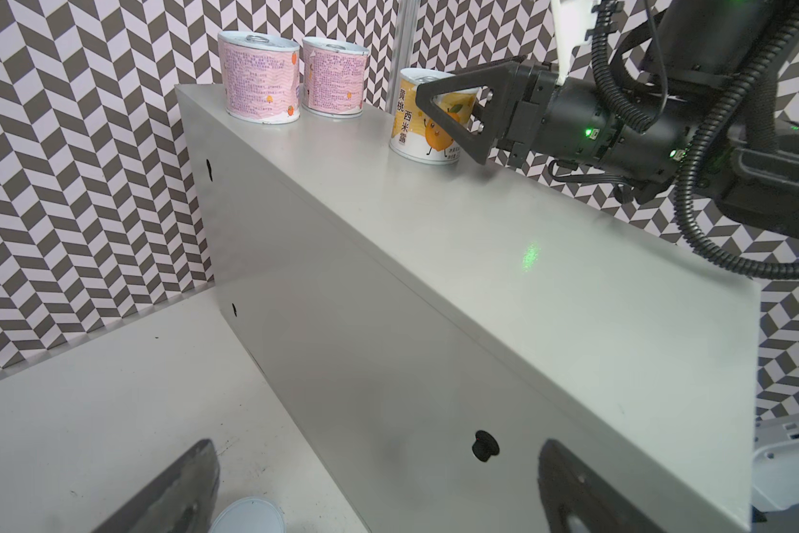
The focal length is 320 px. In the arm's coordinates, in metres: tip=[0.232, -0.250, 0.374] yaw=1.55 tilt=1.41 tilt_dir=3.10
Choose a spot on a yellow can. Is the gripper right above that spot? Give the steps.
Yellow can: at (410, 124)
Going straight down, the gripper lands at: (365, 476)
Error right in the image ≈ 0.037 m
Error up in the image ≈ 0.258 m
Image right, in the arm's axes = (cos(yaw), sin(yaw)) = (cos(1.55), sin(1.55)) = (0.021, 1.000)
Image up, in the arm's axes = (-sin(yaw), cos(yaw)) = (-1.000, 0.021)
Move = error right · image right + error up · image up = 0.037 · (0.021, 1.000) + 0.258 · (-1.000, 0.021) = (-0.257, 0.042) m
Goal = tip + move = (0.232, -0.250) + (-0.257, 0.042) = (-0.025, -0.208) m
Length of the move = √((-0.257)² + 0.042²) = 0.260 m
Lined up (within 0.02 m)? 0.260 ≥ 0.02, so no
